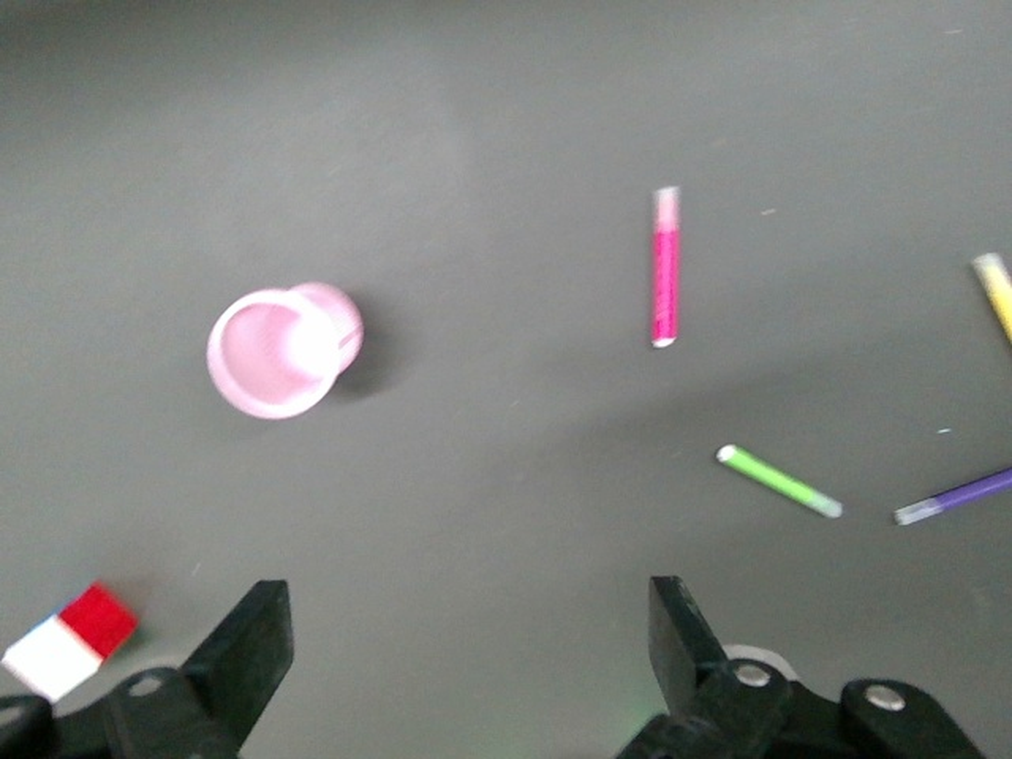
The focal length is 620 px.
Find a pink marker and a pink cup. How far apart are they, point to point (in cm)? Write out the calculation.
Pink marker: at (664, 266), depth ≈ 52.5 cm
Pink cup: at (286, 353), depth ≈ 53.4 cm
Offset in the image plane ≈ 33.6 cm
Depth offset = 53.4 - 52.5 = 0.9 cm
Total distance = √(offset in the image plane² + depth offset²) = √(33.6² + 0.9²) = 33.6 cm
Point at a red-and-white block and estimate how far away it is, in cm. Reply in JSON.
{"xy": [71, 641], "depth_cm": 53.7}
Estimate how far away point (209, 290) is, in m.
0.525
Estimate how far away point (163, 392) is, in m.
0.545
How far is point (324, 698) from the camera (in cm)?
62.7
